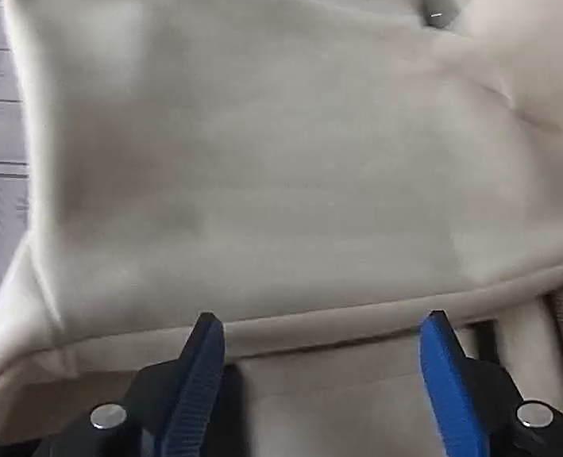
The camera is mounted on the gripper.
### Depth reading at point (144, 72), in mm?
About 173 millimetres.

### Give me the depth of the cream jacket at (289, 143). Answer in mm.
About 183 millimetres.

